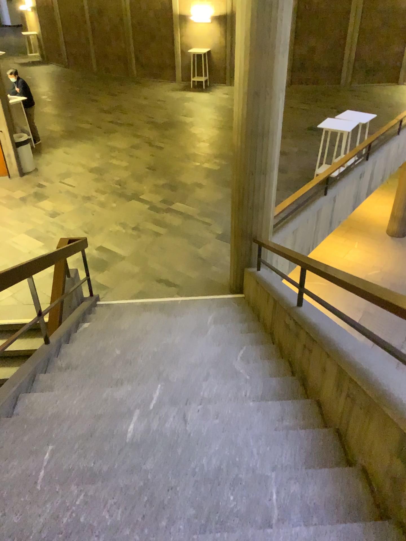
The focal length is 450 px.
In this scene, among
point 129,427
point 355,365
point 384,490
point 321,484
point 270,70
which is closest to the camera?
point 384,490

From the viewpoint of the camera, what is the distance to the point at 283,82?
15.1 feet

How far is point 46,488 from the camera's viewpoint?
2.07 meters

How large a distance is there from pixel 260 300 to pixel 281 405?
5.88 feet

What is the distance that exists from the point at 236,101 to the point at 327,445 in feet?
11.8

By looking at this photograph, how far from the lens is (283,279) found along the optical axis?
422 cm

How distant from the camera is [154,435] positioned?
2.48 m

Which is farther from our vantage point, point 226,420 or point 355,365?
point 226,420

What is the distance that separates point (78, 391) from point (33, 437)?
24.4 inches

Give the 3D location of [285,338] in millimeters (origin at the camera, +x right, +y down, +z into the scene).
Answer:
(668, 589, 3594)

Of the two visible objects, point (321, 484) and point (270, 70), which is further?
point (270, 70)

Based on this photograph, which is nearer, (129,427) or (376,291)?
(376,291)

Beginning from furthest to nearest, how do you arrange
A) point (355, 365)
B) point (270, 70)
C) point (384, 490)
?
1. point (270, 70)
2. point (355, 365)
3. point (384, 490)

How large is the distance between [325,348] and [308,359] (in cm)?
33

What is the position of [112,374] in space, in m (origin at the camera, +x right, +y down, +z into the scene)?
(-0.69, 0.83, 3.42)

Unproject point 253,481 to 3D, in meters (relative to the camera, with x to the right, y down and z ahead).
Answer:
(0.24, 1.00, 2.06)

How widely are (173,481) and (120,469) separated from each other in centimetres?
29

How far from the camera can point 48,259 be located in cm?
352

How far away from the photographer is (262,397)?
9.69 feet

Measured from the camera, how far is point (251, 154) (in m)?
4.86

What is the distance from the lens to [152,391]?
10.2 feet

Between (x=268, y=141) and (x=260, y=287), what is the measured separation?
1574 mm

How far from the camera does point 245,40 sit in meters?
4.36
